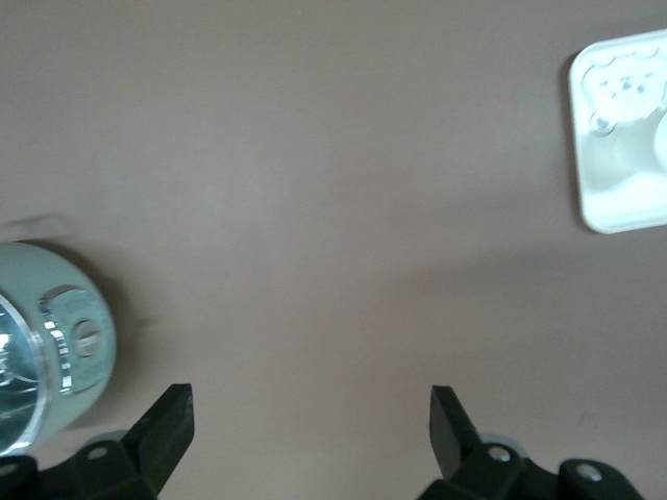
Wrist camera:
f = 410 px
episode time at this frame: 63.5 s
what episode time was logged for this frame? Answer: The logged episode time is 63.5 s.
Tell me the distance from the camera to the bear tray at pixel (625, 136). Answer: 48.1 cm.
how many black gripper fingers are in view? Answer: Two black gripper fingers are visible.
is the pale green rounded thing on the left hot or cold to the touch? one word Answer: Unknown
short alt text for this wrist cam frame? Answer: Gripper over a mostly bare surface
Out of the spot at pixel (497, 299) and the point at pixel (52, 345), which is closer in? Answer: The point at pixel (52, 345).
